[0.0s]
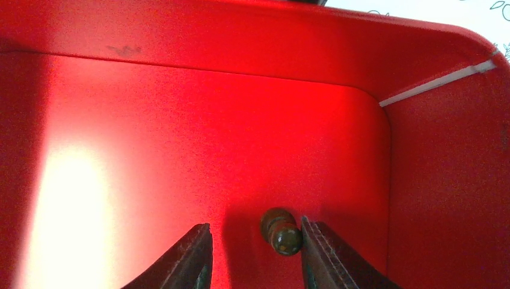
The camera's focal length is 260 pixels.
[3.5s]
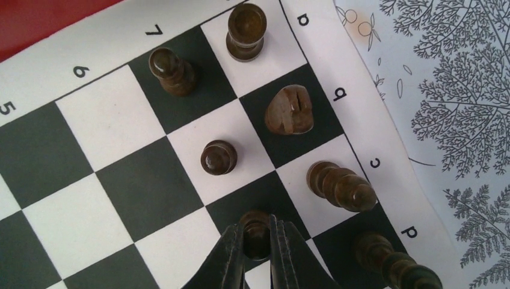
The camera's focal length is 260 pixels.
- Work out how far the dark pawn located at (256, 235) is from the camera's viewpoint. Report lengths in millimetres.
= 82
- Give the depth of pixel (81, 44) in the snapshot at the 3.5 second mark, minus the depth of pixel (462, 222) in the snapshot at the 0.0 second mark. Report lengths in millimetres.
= 35
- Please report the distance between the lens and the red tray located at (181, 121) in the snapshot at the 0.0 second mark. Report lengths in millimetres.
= 112
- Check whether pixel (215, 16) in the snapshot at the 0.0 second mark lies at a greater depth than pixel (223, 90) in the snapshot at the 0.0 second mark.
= Nope.
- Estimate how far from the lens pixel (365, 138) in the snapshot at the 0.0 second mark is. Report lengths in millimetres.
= 120
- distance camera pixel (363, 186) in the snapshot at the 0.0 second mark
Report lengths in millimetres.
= 118
